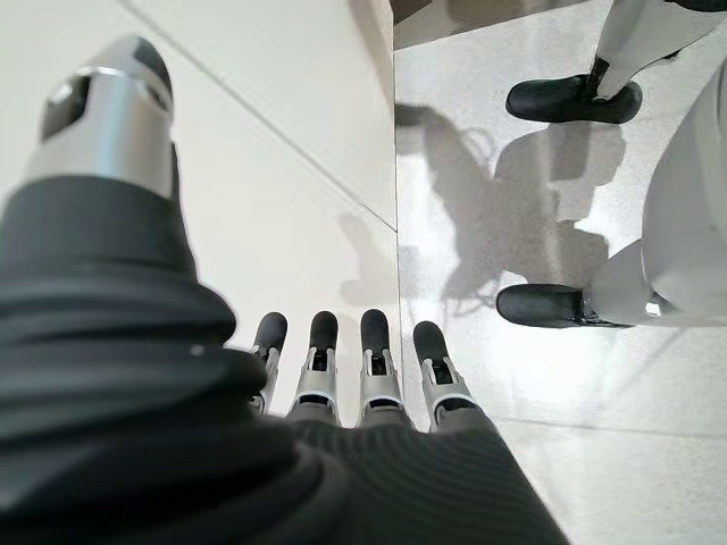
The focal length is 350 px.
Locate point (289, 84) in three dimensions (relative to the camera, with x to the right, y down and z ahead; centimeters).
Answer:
(-3.9, -13.2, 28.3)

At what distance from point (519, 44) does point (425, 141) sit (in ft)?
0.719

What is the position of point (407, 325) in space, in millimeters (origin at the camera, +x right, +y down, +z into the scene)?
(116, 125, 606)

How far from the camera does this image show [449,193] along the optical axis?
2.040 ft

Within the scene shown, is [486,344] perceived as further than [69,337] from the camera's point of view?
Yes

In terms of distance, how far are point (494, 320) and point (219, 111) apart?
0.514 m

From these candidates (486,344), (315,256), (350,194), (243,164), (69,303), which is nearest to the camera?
(69,303)

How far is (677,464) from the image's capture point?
476mm

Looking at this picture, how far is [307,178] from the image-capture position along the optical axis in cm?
30.2

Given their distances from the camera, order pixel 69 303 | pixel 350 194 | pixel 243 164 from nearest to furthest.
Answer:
pixel 69 303 → pixel 243 164 → pixel 350 194

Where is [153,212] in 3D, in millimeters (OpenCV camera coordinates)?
(-32, -7, 63)

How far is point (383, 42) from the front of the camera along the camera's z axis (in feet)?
1.842

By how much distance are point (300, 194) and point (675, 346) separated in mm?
561

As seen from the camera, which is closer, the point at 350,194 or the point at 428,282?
the point at 350,194

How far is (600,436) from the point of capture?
50.5 centimetres

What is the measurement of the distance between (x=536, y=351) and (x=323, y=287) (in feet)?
1.326

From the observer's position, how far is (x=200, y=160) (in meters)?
0.191

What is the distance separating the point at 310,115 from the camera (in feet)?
1.035

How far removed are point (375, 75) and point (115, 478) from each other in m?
0.543

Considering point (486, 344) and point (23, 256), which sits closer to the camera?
point (23, 256)

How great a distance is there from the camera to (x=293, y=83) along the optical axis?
0.290m

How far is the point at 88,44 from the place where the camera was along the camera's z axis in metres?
0.142

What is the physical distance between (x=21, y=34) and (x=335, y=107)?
0.911 feet
